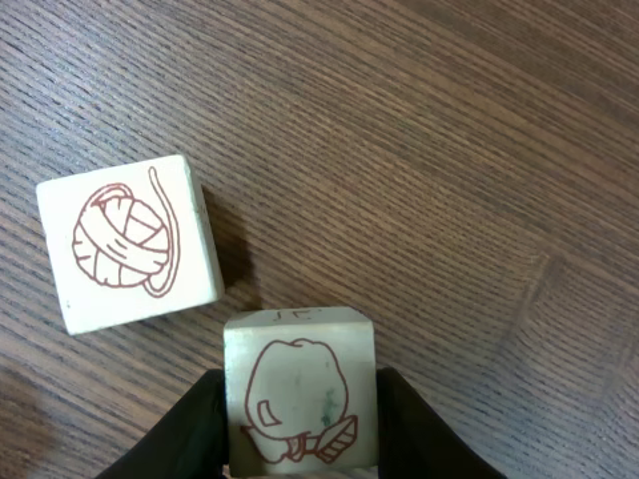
Measured point to point, the pale wooden cube at pixel <302, 366> and the spot at pixel <490, 354> are seven centimetres apart.
Taking depth into account, the spot at pixel <250, 196> and the spot at pixel <603, 97> are eleven centimetres apart.
The pale wooden cube at pixel <302, 366> lies at roughly eight centimetres from the camera.
Looking through the camera, the spot at pixel <603, 97> is about fourteen centimetres away.
The spot at pixel <575, 414> sits thirteen centimetres from the camera.
Seen from the camera, the spot at pixel <262, 157> lies at a depth of twelve centimetres.
The spot at pixel <543, 245> and the spot at pixel <575, 414> sit about five centimetres from each other.
The spot at pixel <250, 196> lies at roughly twelve centimetres from the camera.
